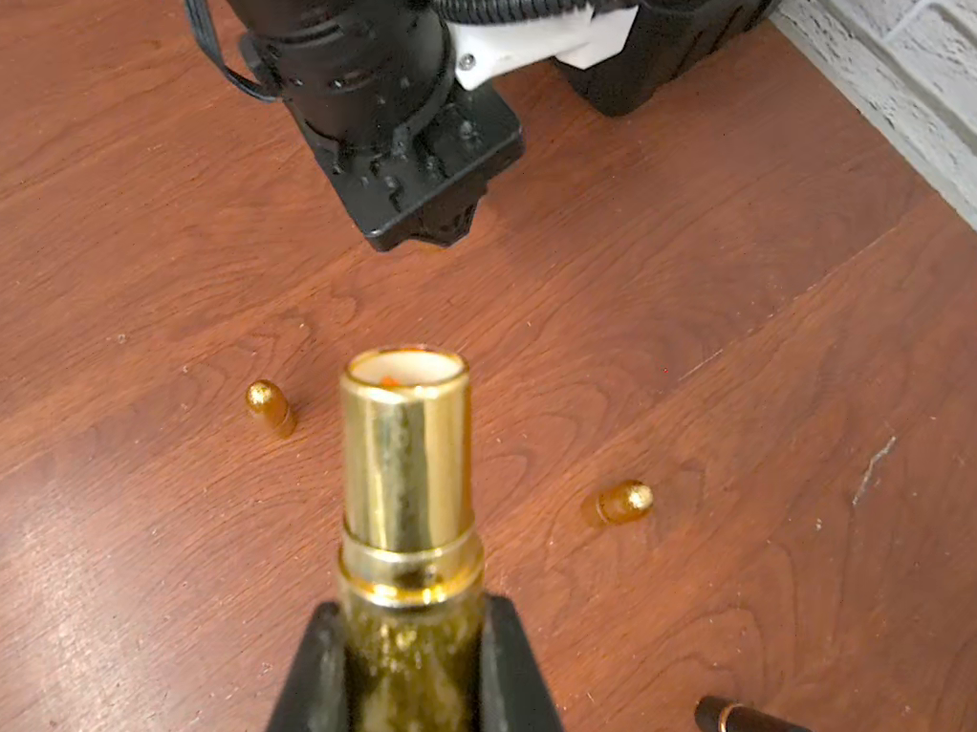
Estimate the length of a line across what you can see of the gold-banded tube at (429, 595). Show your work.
Physical span ≈ 1.6 cm
Opposite edges: (341, 595), (483, 595)
Apparent span = 483 - 341 = 142 px
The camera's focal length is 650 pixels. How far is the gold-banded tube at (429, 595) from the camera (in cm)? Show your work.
Distance = focal length × physical span / apparent span = 650 × 1.6 / 142 = 7.3 cm
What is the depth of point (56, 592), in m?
0.345
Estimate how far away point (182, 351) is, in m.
0.397
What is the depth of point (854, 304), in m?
0.427
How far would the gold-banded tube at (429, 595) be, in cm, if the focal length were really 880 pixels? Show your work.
Distance = focal length × physical span / apparent span = 880 × 1.6 / 142 = 9.9 cm
